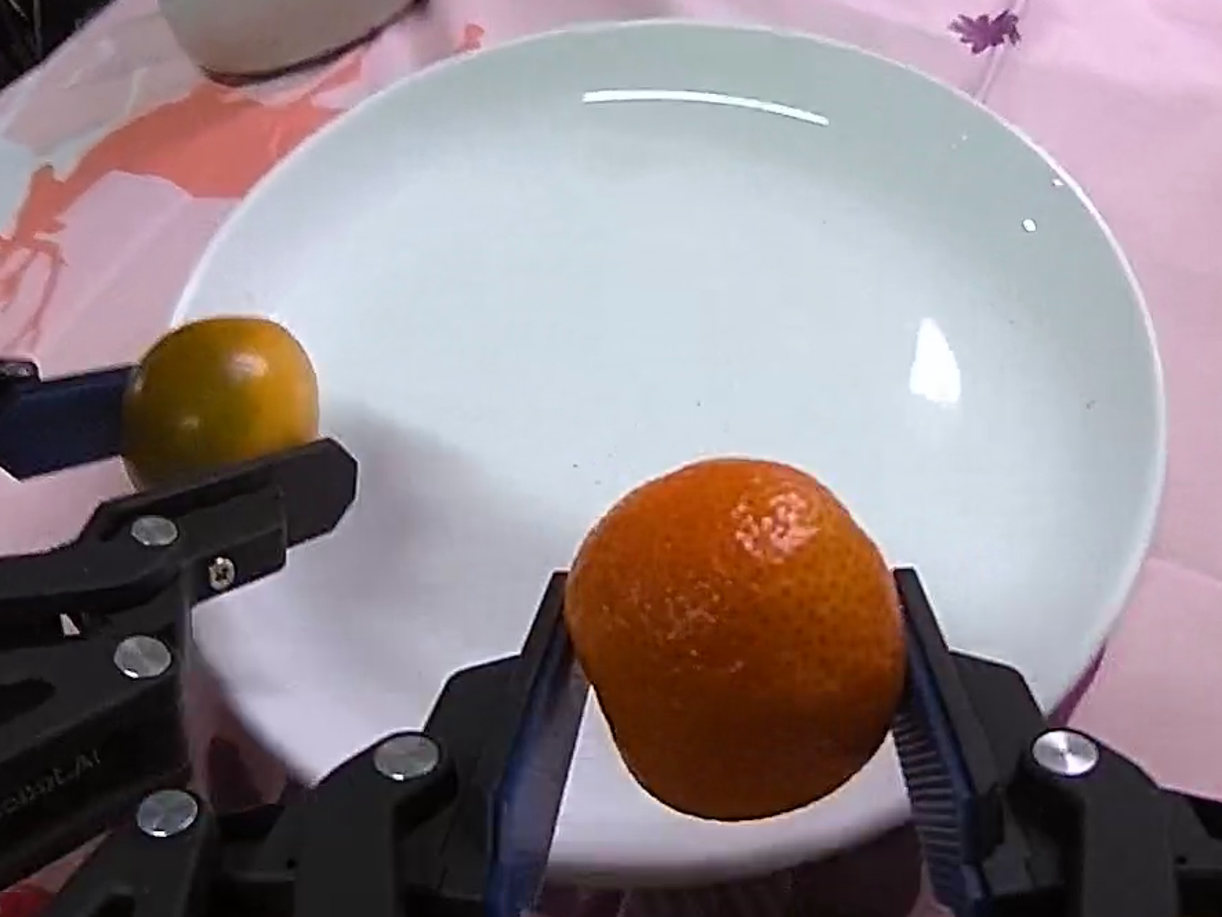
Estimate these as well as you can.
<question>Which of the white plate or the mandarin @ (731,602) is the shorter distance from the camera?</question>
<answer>the mandarin</answer>
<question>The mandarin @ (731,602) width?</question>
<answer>3.7 cm</answer>
